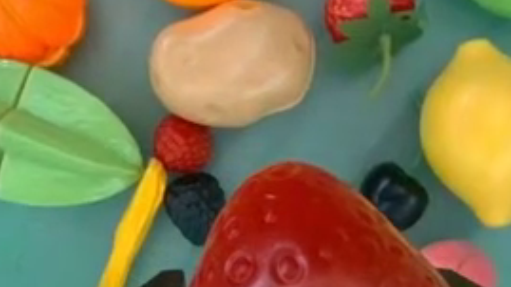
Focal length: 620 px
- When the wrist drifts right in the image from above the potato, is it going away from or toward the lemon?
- toward
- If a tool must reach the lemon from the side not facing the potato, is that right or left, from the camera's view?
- right
